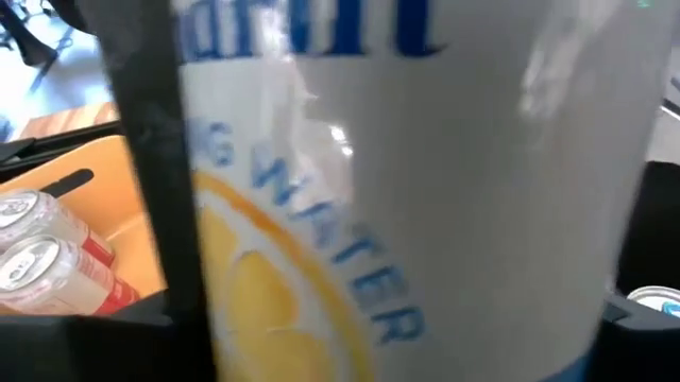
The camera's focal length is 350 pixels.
Operator: Okay, the point at x=303, y=179 versus the point at x=16, y=297: which one's closer to the camera?
Robot: the point at x=303, y=179
Operator: Of the point at x=88, y=140 and the point at x=395, y=170, which one is farther from the camera?
Robot: the point at x=88, y=140
Operator: Distance between the point at x=88, y=140 and the point at x=16, y=297 please
(in mm) Roughly is fine.
Robot: 459mm
Operator: Which of the two, the point at x=45, y=126 or the point at x=164, y=307, is further from the camera?
Robot: the point at x=45, y=126
Operator: how far away is the point at x=45, y=126 from the point at x=395, y=170
(in mm) Roughly is fine.
Robot: 888mm
Operator: Say the depth of the point at x=57, y=65. (in mm) Roughly is fine.
Robot: 2876mm
Operator: how far away is the point at x=164, y=307 from the point at x=303, y=179
(in mm) Roughly is fine.
Robot: 36mm
